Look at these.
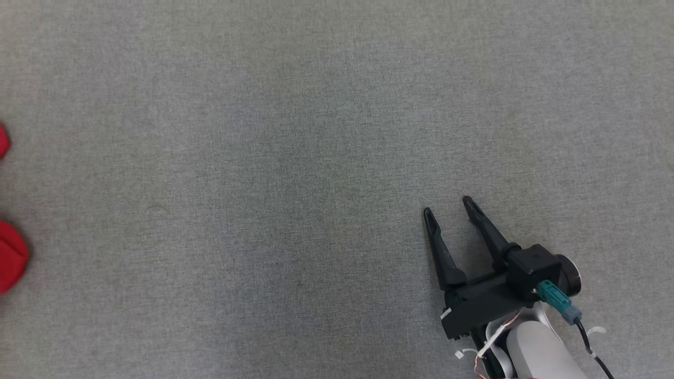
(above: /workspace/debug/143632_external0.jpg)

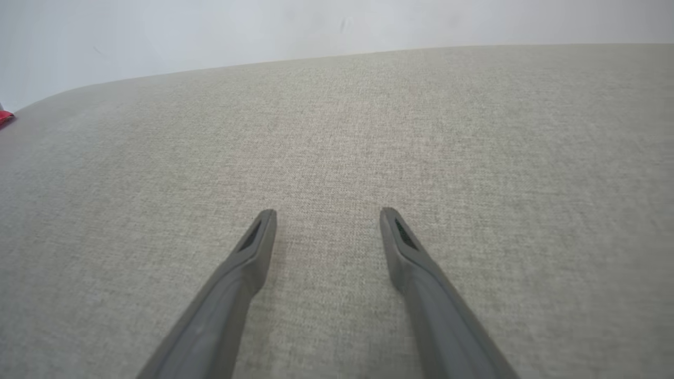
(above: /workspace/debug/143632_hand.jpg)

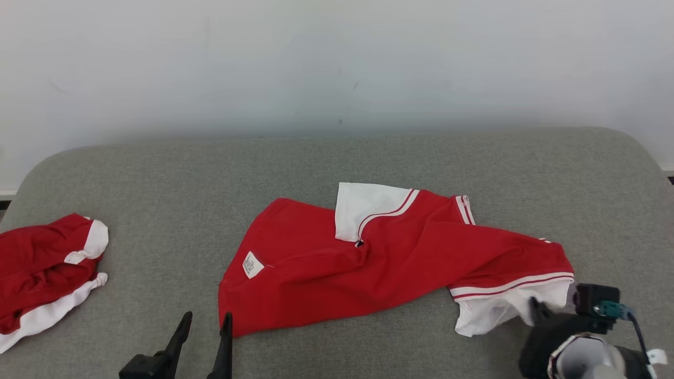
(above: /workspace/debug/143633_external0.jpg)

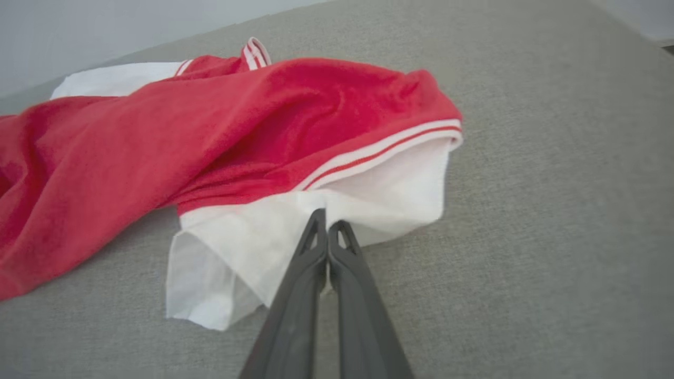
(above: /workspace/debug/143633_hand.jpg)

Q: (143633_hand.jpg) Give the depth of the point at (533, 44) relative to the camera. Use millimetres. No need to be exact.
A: 214
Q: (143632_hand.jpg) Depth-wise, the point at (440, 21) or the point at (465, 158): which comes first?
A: point at (465, 158)
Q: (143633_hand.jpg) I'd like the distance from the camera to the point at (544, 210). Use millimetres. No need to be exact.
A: 143
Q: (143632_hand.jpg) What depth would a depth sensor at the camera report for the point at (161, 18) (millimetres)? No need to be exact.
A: 490
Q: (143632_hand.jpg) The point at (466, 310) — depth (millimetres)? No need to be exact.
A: 65
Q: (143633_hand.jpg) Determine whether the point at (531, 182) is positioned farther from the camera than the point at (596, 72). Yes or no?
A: no
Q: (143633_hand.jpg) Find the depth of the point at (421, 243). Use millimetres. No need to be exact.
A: 143
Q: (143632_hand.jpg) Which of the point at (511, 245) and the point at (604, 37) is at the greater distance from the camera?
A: point at (604, 37)
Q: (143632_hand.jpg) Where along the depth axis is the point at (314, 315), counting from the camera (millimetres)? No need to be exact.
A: 91
